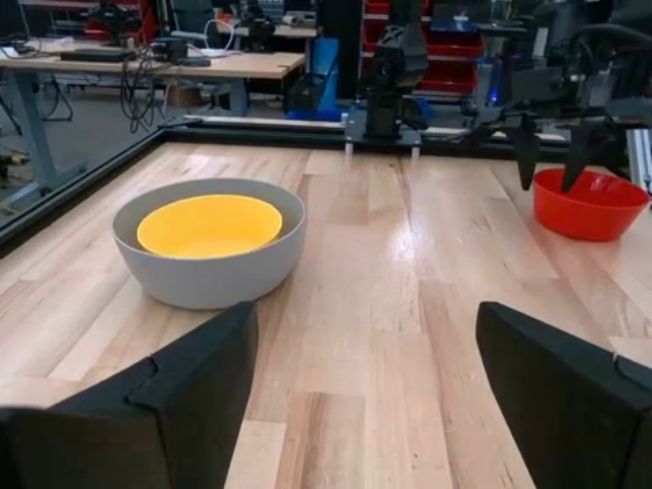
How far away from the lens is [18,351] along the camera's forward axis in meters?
0.301

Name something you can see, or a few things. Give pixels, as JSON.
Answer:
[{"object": "grey bowl", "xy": [208, 258]}]

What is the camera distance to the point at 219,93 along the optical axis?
3.439 metres

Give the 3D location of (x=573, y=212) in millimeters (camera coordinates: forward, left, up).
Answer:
(464, -265, 34)

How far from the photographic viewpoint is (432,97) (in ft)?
11.903

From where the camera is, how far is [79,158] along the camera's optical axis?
119.19 inches

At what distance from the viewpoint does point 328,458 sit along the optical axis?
0.783 ft

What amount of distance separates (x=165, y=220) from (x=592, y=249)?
435 millimetres

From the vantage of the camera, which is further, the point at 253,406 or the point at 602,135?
the point at 602,135

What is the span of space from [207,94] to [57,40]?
1165mm

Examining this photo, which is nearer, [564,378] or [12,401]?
[564,378]

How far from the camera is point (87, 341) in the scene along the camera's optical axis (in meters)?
0.313

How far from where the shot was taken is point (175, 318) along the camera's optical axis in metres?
0.338

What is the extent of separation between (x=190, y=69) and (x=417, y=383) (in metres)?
1.937

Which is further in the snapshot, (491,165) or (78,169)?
(78,169)

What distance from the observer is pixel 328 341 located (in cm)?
32.2

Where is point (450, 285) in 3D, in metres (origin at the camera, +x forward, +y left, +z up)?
(0.390, -0.111, -0.037)

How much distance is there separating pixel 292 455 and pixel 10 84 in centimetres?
277.0
